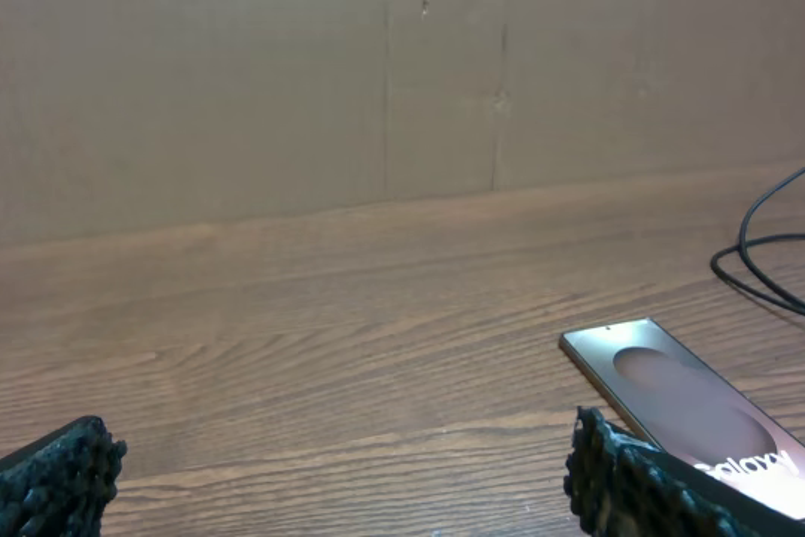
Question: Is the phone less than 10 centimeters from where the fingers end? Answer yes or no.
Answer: no

